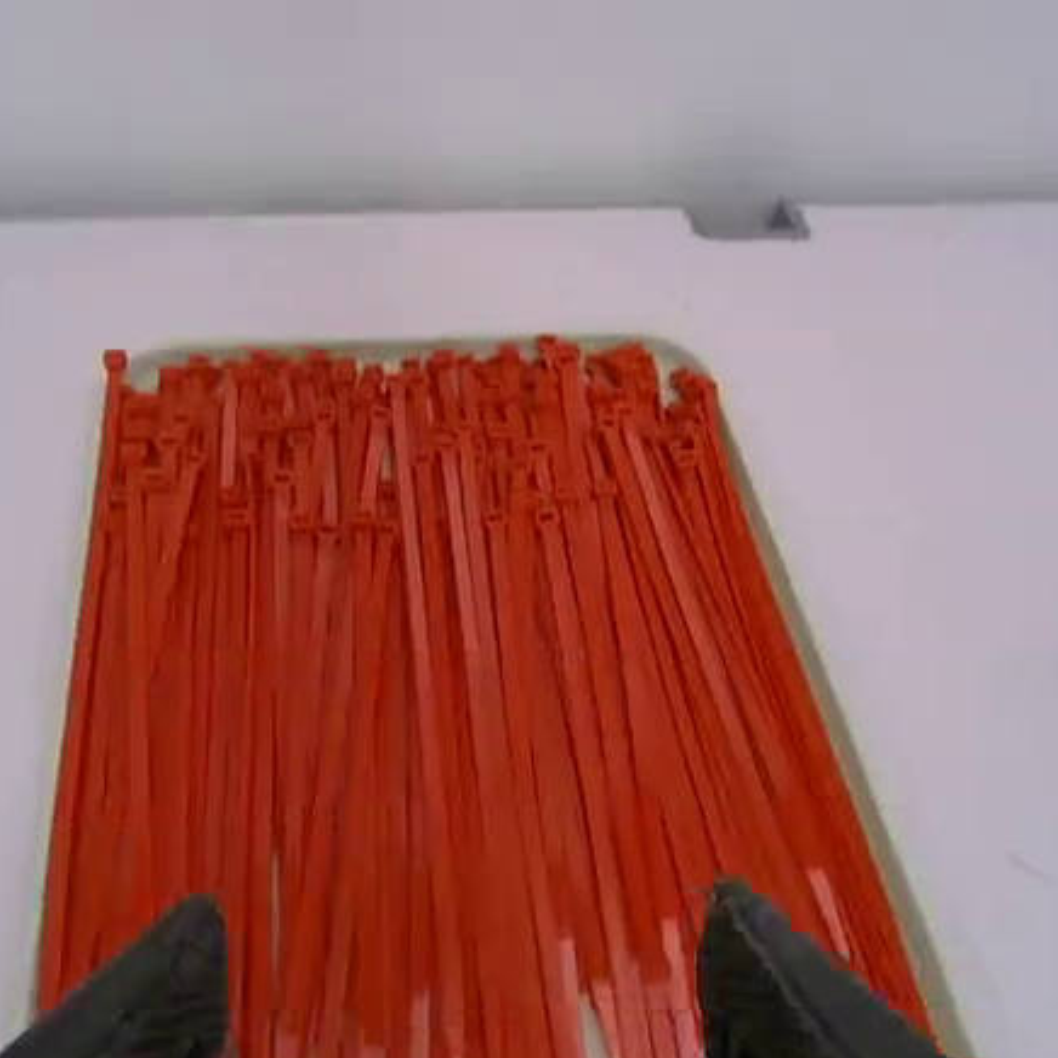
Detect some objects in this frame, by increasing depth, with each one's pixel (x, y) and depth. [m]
- red zip tie: [86, 906], 0.273 m
- red zip tie: [306, 945], 0.273 m
- red zip tie: [137, 877], 0.280 m
- red zip tie: [889, 964], 0.283 m
- red zip tie: [105, 826], 0.287 m
- red zip tie: [709, 695], 0.329 m
- red zip tie: [207, 627], 0.330 m
- red zip tie: [316, 491], 0.365 m

